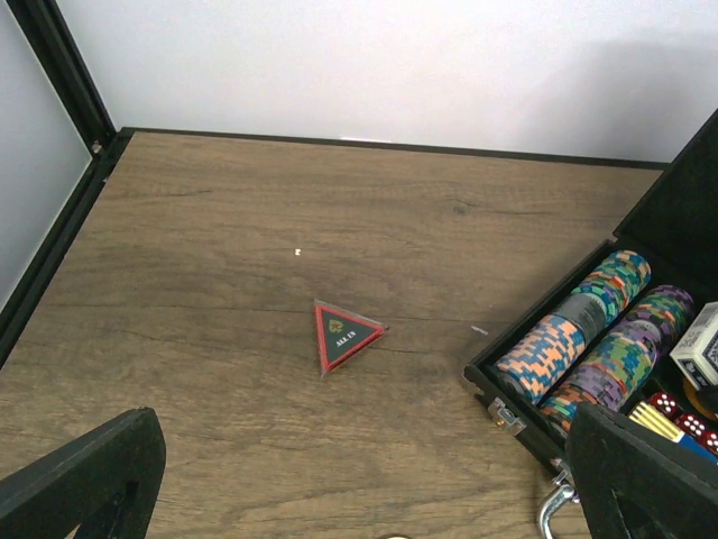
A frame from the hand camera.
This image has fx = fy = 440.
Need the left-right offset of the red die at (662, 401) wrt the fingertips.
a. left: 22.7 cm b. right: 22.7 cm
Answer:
b. right: 22.7 cm
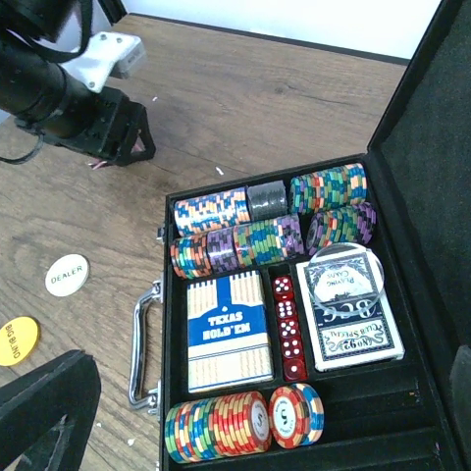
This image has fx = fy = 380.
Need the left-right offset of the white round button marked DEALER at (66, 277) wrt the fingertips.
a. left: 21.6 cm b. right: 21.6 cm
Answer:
a. left: 21.6 cm
